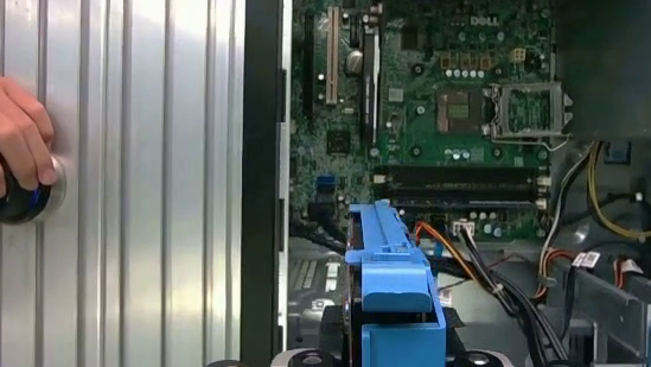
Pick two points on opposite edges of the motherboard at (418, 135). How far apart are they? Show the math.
True size ≈ 20.5 cm
Endpoints: (409, 224), (434, 1)
Size in the image = √((434 - 409)² + (224 - 1)²) = 224 px
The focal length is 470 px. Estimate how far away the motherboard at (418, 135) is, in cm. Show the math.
Distance = focal length × true size / size in the image = 470 × 20.5 / 224 = 43.0 cm
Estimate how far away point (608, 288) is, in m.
0.325
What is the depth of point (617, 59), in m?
0.343
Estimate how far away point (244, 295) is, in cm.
27.1
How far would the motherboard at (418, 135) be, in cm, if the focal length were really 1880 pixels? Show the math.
Distance = focal length × true size / size in the image = 1880 × 20.5 / 224 = 172.1 cm
